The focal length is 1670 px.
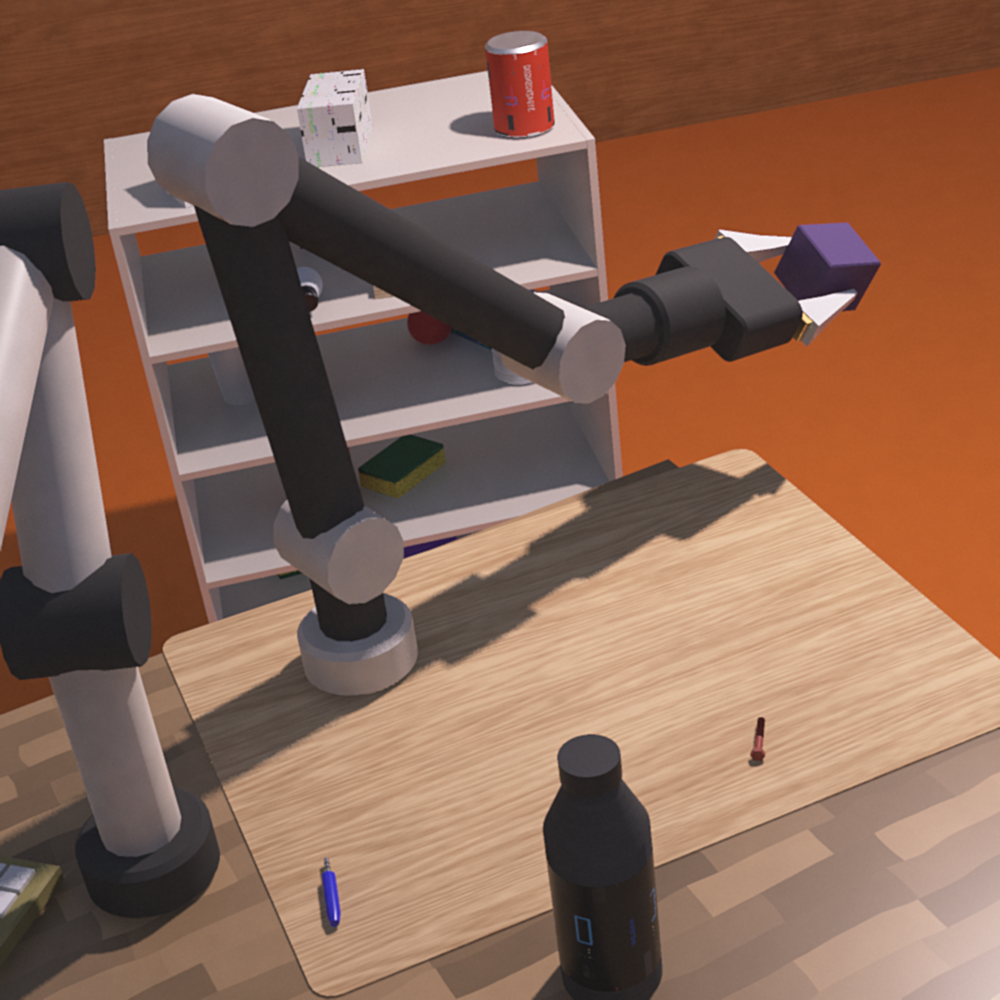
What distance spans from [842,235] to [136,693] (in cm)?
65.8

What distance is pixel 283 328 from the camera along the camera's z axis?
0.937 meters

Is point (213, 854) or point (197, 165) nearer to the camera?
point (197, 165)

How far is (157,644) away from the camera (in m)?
2.653

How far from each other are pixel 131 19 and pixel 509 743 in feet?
10.636

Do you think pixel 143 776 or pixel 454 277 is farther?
pixel 454 277

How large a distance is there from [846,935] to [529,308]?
423 millimetres

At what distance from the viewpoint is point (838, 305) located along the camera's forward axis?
4.007 ft

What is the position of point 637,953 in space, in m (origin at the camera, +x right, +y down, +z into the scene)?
(0.068, 0.224, 0.823)

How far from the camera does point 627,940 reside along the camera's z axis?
81.5 cm

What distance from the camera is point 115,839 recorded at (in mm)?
918

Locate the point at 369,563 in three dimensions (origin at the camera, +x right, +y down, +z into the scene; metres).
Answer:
(-0.081, 0.039, 1.031)

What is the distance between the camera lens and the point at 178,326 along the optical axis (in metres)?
2.053

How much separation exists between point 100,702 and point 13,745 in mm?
238

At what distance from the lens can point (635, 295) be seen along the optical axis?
113.3 cm

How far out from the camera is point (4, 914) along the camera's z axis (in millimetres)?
925

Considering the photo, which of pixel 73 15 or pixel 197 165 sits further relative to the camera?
pixel 73 15
